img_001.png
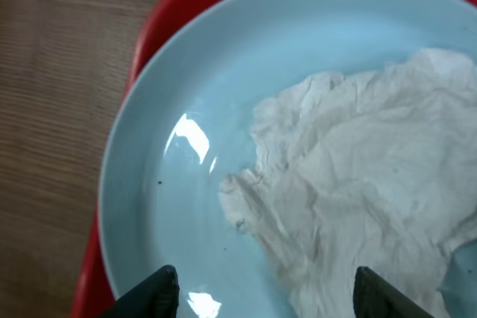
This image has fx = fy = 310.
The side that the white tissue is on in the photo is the right.
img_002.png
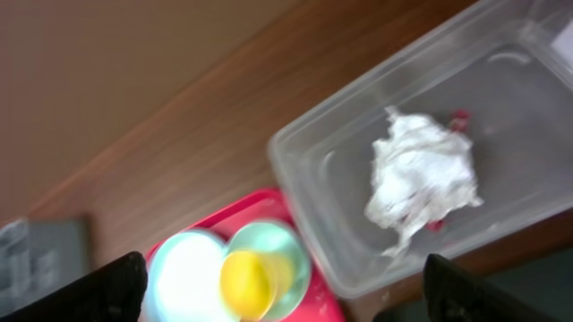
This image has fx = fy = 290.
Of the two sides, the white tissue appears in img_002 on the right.
